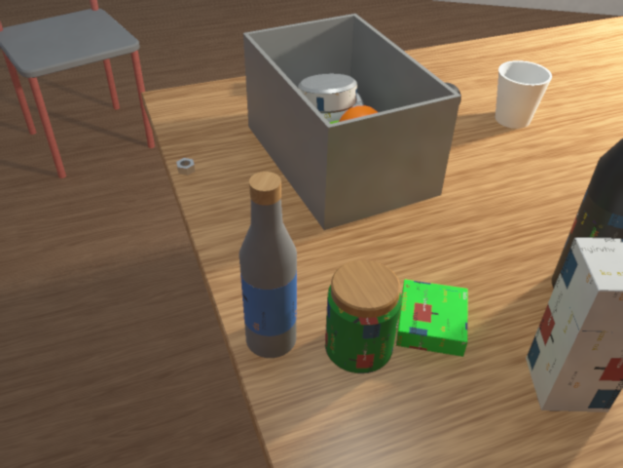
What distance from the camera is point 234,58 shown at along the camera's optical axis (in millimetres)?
3234

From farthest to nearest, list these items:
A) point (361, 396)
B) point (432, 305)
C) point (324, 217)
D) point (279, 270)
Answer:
point (324, 217) → point (432, 305) → point (361, 396) → point (279, 270)

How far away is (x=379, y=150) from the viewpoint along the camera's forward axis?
2.711ft

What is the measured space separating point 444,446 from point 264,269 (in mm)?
258

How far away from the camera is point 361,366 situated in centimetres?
67.8

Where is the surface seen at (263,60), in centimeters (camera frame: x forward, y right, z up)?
(91.5, -7.2, 25.7)

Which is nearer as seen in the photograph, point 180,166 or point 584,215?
point 584,215

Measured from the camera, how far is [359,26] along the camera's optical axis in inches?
40.07

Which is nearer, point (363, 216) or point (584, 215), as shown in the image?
point (584, 215)

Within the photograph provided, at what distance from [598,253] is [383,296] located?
0.208m

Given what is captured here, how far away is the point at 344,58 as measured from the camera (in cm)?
106.8

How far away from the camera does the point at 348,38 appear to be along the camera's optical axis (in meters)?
1.047

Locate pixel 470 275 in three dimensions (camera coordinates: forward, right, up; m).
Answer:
(0.815, 0.211, -0.055)

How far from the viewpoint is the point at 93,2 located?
98.54 inches

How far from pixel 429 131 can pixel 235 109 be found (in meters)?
0.417

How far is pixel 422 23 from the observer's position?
3.618 meters

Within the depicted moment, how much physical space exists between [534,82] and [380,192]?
0.419 m
